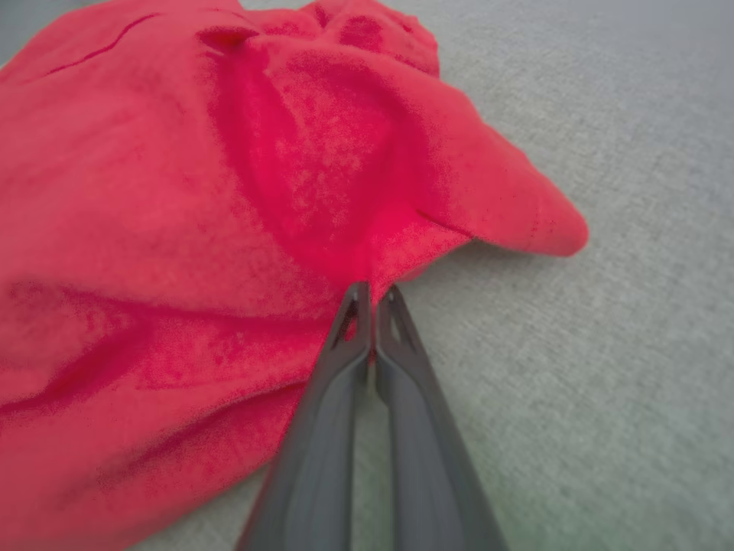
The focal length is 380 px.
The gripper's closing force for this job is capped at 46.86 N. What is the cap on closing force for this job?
The closing force is capped at 46.86 N.
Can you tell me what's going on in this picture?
A dark two-fingered gripper has its tips at the edge of a crumpled red cloth lying on a grey-green, textured surface.
Is point (660, 453) less than 0.04m from the camera?
no
Depth to the spot at (652, 306), please. (in m)
0.107m
distance from point (713, 180) to the spot at (652, 306) (m)?
0.068m
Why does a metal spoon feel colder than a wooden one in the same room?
Metal conducts heat away from your hand faster than wood does.
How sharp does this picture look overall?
It looks rather soft and slightly blurry, with little crisp detail.
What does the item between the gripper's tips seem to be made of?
Soft woven or knitted fabric
